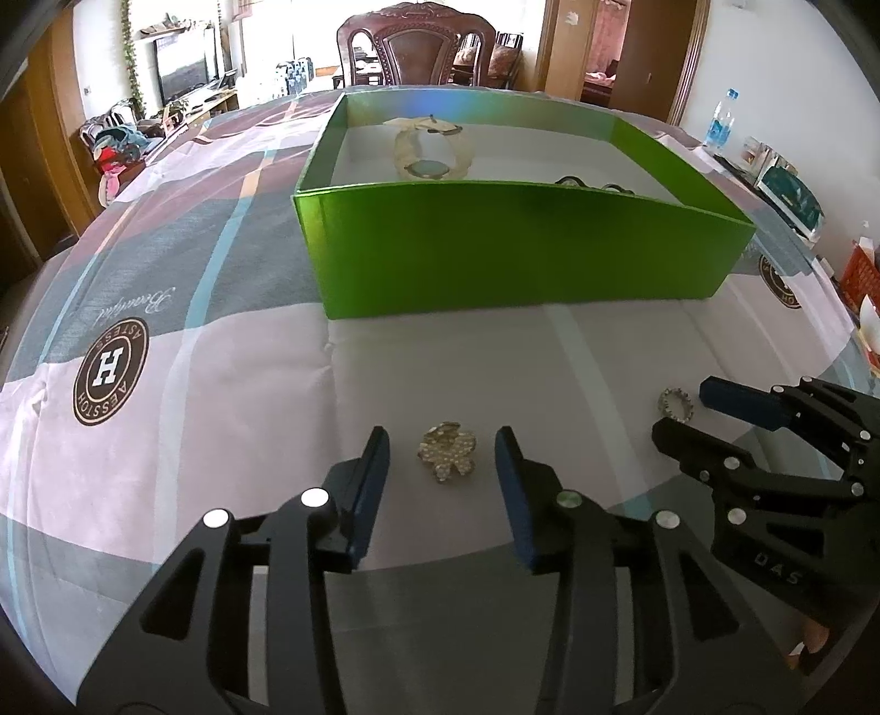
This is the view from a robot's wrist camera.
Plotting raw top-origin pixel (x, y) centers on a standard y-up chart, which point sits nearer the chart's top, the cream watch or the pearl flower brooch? The pearl flower brooch
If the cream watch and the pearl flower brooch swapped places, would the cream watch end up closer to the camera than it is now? Yes
